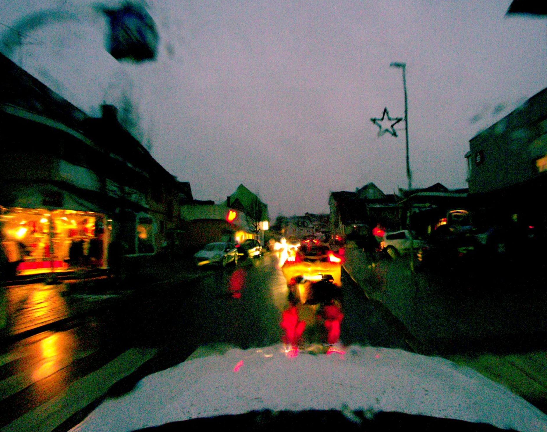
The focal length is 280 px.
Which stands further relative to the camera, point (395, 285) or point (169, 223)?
point (169, 223)

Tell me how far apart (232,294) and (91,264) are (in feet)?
31.1

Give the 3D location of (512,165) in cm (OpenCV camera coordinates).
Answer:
(2060, -436, 2242)

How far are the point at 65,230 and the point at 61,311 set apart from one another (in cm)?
865

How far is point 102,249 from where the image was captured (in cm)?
1416

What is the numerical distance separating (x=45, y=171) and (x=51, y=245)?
9.36 ft

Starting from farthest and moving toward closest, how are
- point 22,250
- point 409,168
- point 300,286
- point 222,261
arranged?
1. point 222,261
2. point 22,250
3. point 409,168
4. point 300,286

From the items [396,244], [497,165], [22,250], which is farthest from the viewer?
[497,165]

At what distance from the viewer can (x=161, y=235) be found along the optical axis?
24.0 metres

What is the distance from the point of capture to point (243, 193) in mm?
63800

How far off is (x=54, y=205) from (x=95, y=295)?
18.8ft

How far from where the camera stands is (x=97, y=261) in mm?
14135

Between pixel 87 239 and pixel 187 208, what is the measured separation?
1470cm

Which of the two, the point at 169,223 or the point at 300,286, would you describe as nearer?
the point at 300,286

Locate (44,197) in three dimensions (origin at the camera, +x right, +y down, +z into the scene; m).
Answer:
(-8.69, -0.63, 12.29)

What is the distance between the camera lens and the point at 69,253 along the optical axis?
13698mm

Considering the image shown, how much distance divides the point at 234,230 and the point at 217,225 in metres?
5.24

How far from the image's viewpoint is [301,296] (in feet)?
24.3

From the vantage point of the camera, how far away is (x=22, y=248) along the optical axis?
1271cm

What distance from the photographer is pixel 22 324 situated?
6.04 m

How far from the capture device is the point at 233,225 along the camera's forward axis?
3337cm

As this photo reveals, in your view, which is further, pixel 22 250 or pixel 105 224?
pixel 105 224

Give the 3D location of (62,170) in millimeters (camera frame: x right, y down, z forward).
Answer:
(-8526, -1774, 13061)
